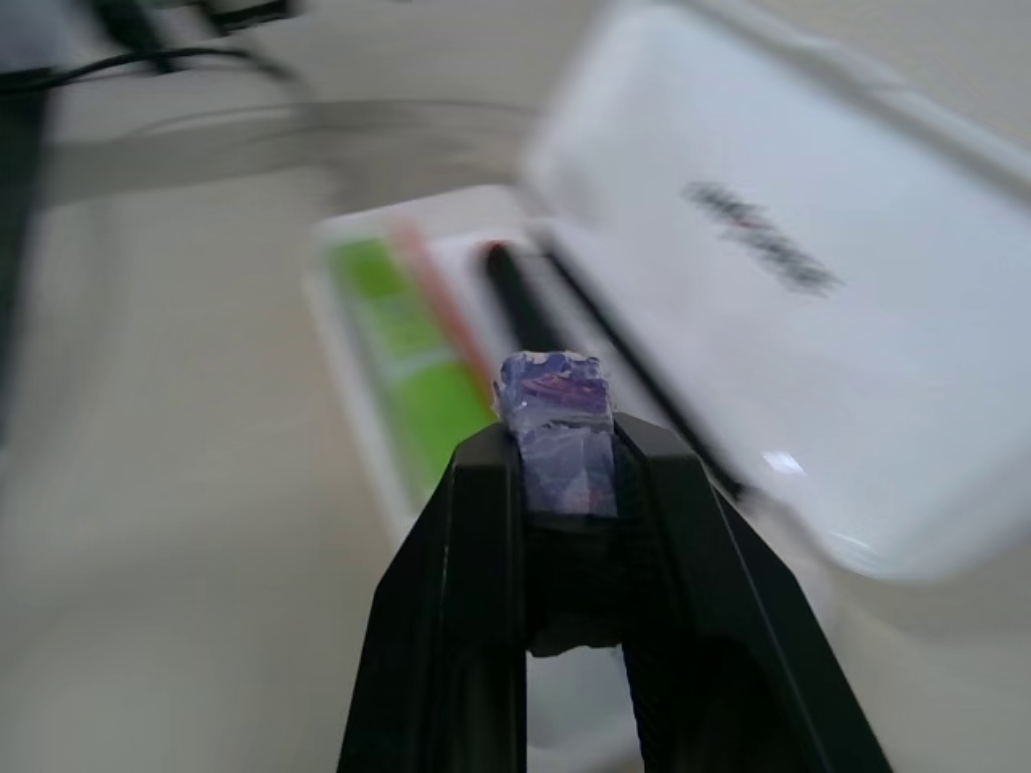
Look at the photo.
Question: Let me know the depth of the small stub at (x=556, y=425). [centimetres] No need to be exact. Number only.
Answer: 8

